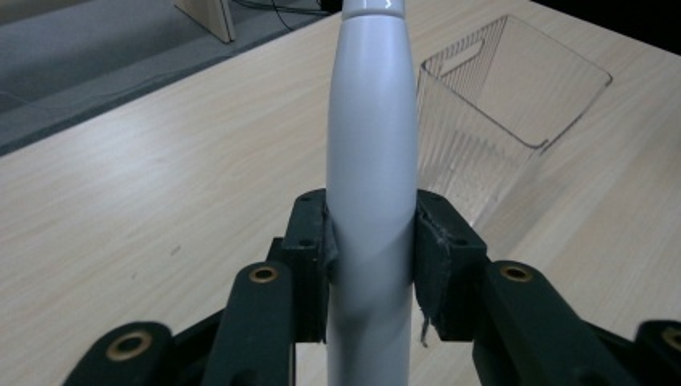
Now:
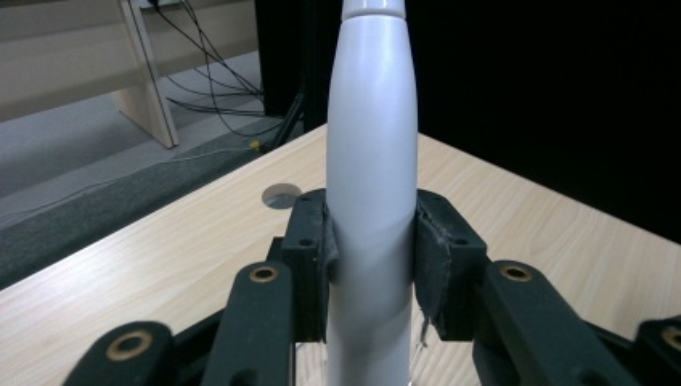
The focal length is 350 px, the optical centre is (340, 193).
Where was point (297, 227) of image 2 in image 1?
on the gripper
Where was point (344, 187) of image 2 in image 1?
moved
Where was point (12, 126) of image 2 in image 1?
[79, 17]
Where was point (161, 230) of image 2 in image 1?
[281, 53]
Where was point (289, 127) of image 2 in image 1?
hidden
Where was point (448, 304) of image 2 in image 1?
on the gripper
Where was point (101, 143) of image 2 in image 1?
[162, 36]
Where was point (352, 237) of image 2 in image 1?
moved
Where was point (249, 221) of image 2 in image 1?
hidden
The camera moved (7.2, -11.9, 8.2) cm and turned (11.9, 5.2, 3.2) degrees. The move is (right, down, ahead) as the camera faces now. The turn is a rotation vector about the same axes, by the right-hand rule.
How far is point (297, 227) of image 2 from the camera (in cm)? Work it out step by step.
Match in image 1: it moves with the camera, so can't triangulate
Depth by eye ≈ 7.9 cm
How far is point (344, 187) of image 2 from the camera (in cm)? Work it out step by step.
Match in image 1: it moved, so can't triangulate
Depth by eye ≈ 8.6 cm
